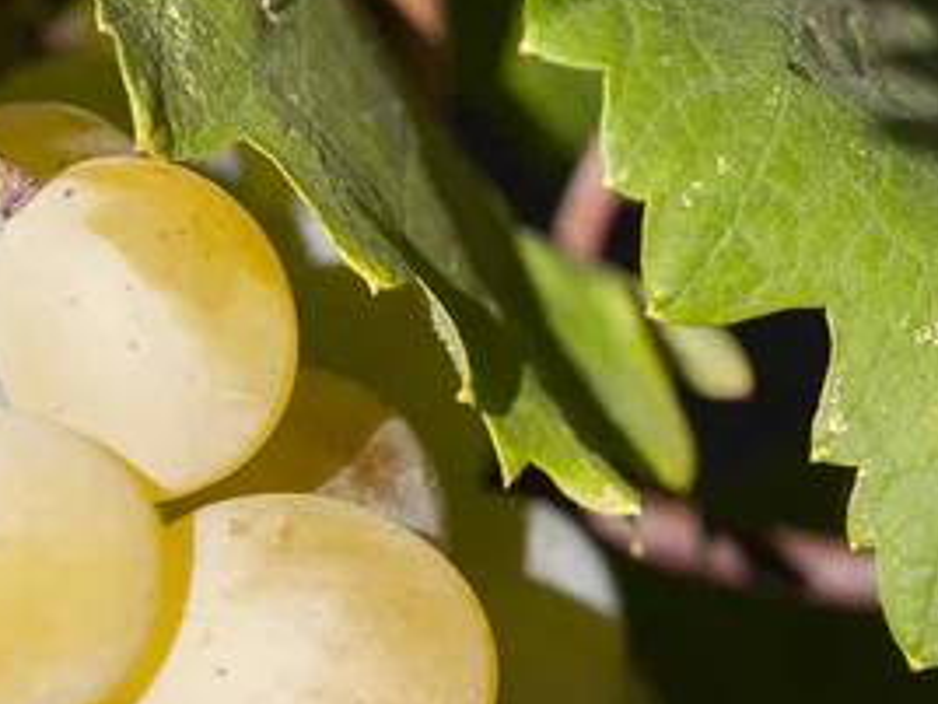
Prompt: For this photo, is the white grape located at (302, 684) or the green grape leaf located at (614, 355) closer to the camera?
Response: white grape

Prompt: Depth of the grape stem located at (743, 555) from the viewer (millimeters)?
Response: 201

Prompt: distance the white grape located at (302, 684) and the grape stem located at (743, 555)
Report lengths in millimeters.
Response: 52

